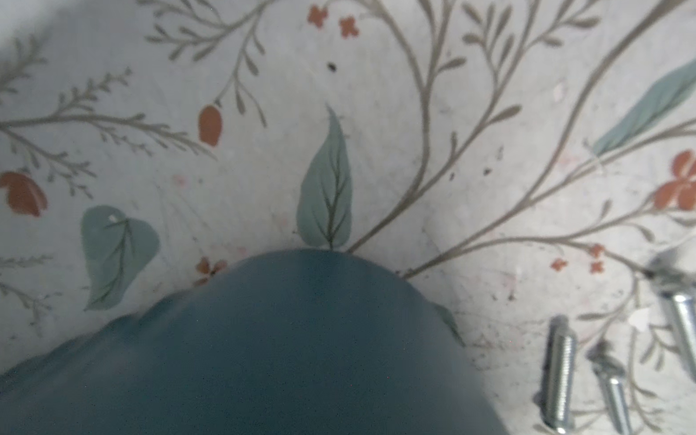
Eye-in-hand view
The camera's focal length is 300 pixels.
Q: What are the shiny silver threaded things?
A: They are metal screws or bolts.
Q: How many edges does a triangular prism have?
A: Nine edges
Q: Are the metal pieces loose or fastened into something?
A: They are lying loose on the patterned surface.
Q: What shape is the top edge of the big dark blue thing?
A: Rounded, like an arch
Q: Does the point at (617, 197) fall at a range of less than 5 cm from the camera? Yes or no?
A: no
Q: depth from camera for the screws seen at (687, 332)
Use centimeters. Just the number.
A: 8.2
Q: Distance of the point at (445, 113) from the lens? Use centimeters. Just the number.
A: 6.9
